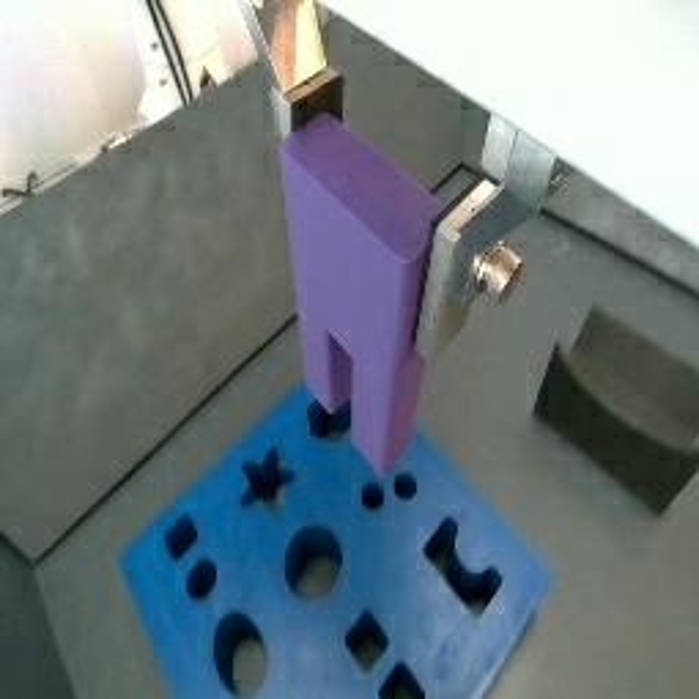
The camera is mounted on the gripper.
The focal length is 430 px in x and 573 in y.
Less than 10 centimetres between the lens and the bright-blue cut-out board at [344, 563]? Reply YES or NO.
=> NO
Distance, the spot at pixel [272, 34] to the bright-blue cut-out board at [344, 563]? Report lengths in centimeters. Digits only.
=> 26.3
the depth at the spot at pixel [335, 640]? Report lengths in centimeters. Digits only.
=> 28.5
what is distance of the spot at pixel [590, 64] to the camera
Report lengths in centimeters. Digits only.
=> 6.2
Going by depth from the camera, is the spot at pixel [275, 226] the nearer one relative to the spot at pixel [352, 291]? Reply YES or NO.
=> NO
Say the depth of the spot at pixel [300, 574]. Report lengths in centimeters. Digits only.
=> 35.4
Tell me how far into the scene the spot at pixel [138, 168] sits, measured from the camera. Report lengths in centimeters. Digits only.
=> 42.0
